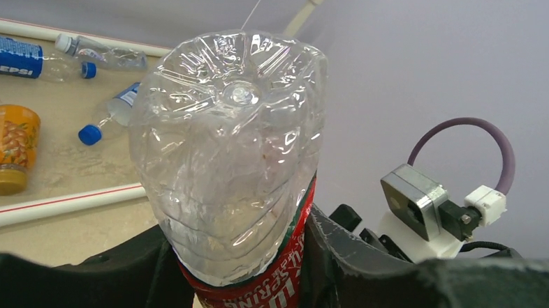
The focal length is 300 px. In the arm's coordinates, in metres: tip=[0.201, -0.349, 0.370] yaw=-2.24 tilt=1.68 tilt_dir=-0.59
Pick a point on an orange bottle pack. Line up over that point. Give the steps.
Orange bottle pack: pixel (11, 123)
Going straight down, the gripper lands: below the image
Error right in the image ~ -0.210 m
Error up in the image ~ 0.224 m
Image right, in the arm's axes = (cos(yaw), sin(yaw)) = (cos(-2.24), sin(-2.24)) = (-0.620, -0.784)
Image up, in the arm's axes = (-sin(yaw), cos(yaw)) = (0.784, -0.620)
Move = error right * image right + error up * image up = -0.210 * (-0.620, -0.784) + 0.224 * (0.784, -0.620) = (0.306, 0.026) m
New position = tip + move = (0.201, -0.349) + (0.306, 0.026) = (0.507, -0.323) m
Length of the move = sqrt(0.306**2 + 0.026**2) = 0.307 m
Lined up already (within 0.02 m)? 0.307 >= 0.02, so no
